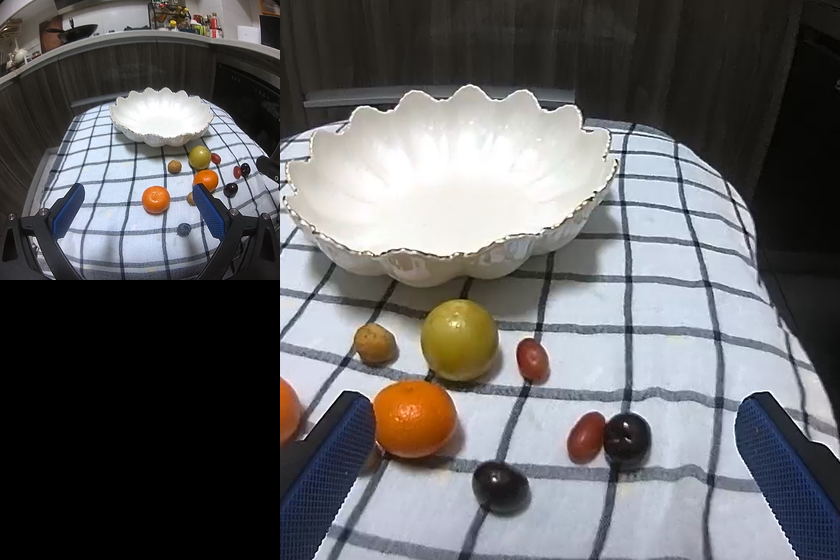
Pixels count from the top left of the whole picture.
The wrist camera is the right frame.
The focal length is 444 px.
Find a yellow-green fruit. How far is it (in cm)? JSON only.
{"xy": [458, 338], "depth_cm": 24.2}
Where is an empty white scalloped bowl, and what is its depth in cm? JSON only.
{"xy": [443, 184], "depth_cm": 42.8}
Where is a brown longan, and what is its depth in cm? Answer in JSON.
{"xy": [377, 343], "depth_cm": 25.5}
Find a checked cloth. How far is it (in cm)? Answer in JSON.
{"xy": [656, 312], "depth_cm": 30.9}
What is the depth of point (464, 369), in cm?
24.6
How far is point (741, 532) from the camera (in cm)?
18.3
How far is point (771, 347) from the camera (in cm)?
28.1
